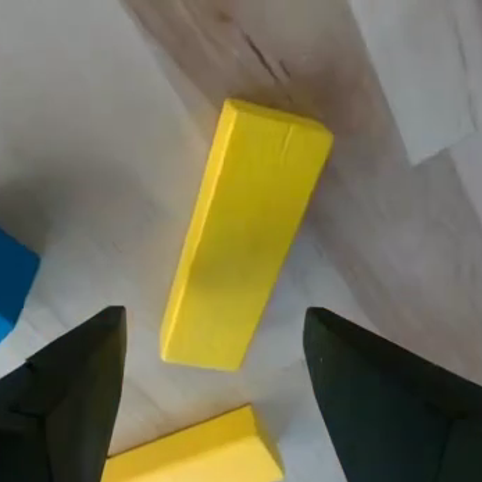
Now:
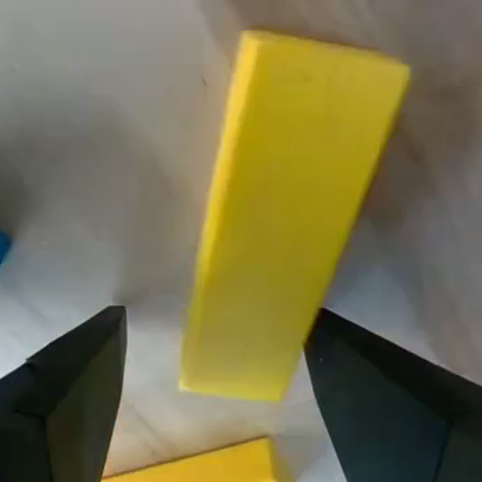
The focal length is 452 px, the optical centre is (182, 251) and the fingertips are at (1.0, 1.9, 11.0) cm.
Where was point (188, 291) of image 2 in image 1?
[170, 287]
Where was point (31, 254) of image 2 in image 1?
[57, 267]
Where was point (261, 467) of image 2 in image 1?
[249, 433]
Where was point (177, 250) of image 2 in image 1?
[164, 257]
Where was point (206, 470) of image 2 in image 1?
[203, 438]
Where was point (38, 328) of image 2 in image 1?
[59, 324]
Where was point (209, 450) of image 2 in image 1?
[203, 420]
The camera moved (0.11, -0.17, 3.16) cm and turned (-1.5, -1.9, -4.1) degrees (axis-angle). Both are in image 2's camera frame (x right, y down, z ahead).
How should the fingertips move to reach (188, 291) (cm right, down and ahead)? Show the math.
In image 1: (170, 287)
Lens distortion: small
Without the rotation = (170, 287) rotated by (1.5, 1.9, 4.1) degrees = (183, 275)
Shift in y = 275 - 291 = -16 px
Pixels from centre = 275 - 251 = 24 px
Depth = (focal length * move down - pixels from centre * move ahead) / shift = (452 * (-0.17) - 24 * 3.16) / (-16) = (-76.84 - 75.84) / (-16) = -152.68 / (-16) = 9.5 cm
Right of the camera = (x - centre x) * depth / focal length = (188 - 182) * 9.5 / 452 = 0.1 cm
Down from the camera = (y - centre y) * depth / focal length = (291 - 251) * 9.5 / 452 = 0.8 cm
From the fingertips = (right, down, depth) - fingertips = (0.1, 0.8, 9.5) - (1.0, 1.9, 11.0) = (-0.9, -1.1, -1.5) cm
Between the fingers? maybe
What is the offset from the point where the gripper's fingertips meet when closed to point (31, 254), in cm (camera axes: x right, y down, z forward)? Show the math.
In image 1: (57, 267)
Lens distortion: small
Without the rotation = (57, 267) rotated by (1.5, 1.9, 4.1) degrees = (73, 247)
Shift in x = 73 - 31 = 42 px
Pixels from centre = 73 - 182 = -109 px
Depth = (focal length * move right - pixels from centre * move ahead) / shift = (452 * 0.11 - (-109) * 3.16) / 42 = (49.72 - (-344.44)) / 42 = 394.16 / 42 = 9.4 cm
Right of the camera = (x - centre x) * depth / focal length = (31 - 182) * 9.4 / 452 = -3.1 cm
Down from the camera = (y - centre y) * depth / focal length = (254 - 251) * 9.4 / 452 = 0.1 cm
From the fingertips = (right, down, depth) - fingertips = (-3.1, 0.1, 9.4) - (1.0, 1.9, 11.0) = (-4.1, -1.8, -1.6) cm
Between the fingers? no
